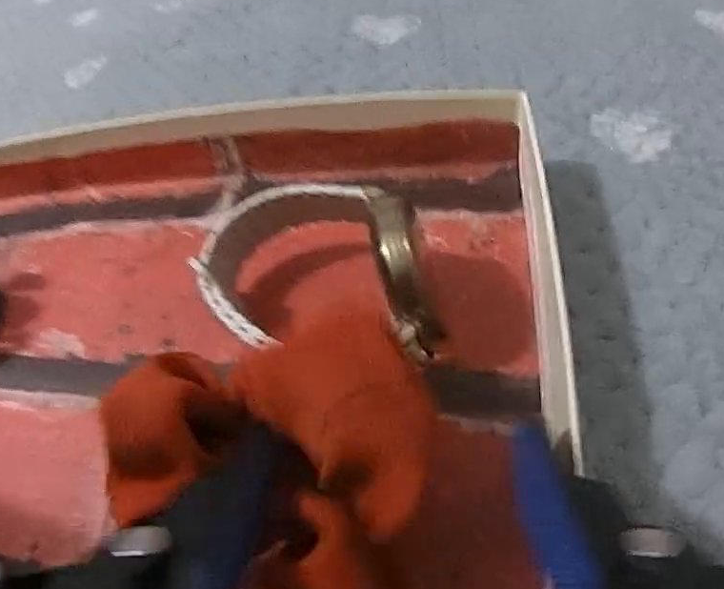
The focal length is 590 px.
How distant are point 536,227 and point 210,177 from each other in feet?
0.455

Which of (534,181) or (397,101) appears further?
(397,101)

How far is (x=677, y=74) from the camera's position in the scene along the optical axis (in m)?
0.246

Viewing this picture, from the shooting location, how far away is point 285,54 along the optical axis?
0.996ft

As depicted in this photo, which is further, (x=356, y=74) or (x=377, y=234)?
(x=356, y=74)

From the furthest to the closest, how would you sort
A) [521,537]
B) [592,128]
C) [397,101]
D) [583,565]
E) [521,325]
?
[592,128]
[397,101]
[521,325]
[521,537]
[583,565]

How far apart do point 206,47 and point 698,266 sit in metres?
0.298

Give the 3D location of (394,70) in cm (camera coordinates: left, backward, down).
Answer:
(-1.6, -27.7, -11.1)

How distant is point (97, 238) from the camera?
0.230 metres

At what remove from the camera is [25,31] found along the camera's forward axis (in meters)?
0.452

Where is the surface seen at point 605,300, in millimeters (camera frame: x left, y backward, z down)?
(-78, -178, 2)

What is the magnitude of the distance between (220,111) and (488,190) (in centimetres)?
10.8

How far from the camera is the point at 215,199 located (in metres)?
0.232

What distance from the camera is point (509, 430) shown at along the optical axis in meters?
0.154

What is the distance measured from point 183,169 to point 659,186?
7.65 inches

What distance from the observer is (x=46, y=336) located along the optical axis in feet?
0.662

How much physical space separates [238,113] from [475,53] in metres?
0.134

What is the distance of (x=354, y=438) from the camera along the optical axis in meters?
0.112

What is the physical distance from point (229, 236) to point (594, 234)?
0.125 metres

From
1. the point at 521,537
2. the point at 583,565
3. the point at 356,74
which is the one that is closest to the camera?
the point at 583,565

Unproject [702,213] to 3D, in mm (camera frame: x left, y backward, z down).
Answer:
(-126, -191, -29)

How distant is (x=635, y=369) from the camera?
161 mm

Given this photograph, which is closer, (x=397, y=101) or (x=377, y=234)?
(x=377, y=234)
